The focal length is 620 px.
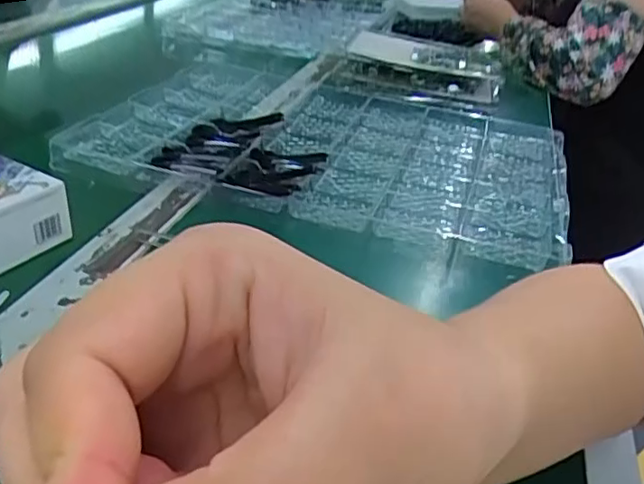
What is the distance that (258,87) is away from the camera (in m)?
0.730

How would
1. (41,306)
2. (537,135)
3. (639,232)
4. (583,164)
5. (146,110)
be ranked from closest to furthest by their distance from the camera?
(41,306), (146,110), (537,135), (583,164), (639,232)

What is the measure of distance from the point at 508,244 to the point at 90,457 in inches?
17.18

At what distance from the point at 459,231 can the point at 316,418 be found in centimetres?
41.8

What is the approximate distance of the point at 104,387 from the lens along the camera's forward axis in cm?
10.4

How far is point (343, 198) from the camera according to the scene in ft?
1.762

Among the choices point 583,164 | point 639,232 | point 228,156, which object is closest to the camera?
point 228,156

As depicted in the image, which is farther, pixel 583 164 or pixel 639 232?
pixel 639 232

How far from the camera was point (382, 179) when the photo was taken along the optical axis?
576 mm

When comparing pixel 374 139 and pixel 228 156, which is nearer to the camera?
pixel 228 156

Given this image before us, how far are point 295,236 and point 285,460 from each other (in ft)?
1.317

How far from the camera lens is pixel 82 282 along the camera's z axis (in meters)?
0.407

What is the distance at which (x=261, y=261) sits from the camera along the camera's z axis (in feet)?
0.413

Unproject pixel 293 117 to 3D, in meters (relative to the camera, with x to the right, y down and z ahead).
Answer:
(-0.032, -0.137, 0.679)

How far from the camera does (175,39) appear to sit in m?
0.939

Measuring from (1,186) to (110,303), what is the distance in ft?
1.204

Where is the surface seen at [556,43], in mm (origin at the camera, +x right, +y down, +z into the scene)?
(333, -280, 870)

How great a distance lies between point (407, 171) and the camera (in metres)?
0.588

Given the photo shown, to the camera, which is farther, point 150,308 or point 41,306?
point 41,306

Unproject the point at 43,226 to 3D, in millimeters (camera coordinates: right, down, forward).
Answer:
(-194, -11, 434)

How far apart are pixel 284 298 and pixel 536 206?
470mm

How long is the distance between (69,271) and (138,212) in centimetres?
8.9

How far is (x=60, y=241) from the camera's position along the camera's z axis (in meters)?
0.450
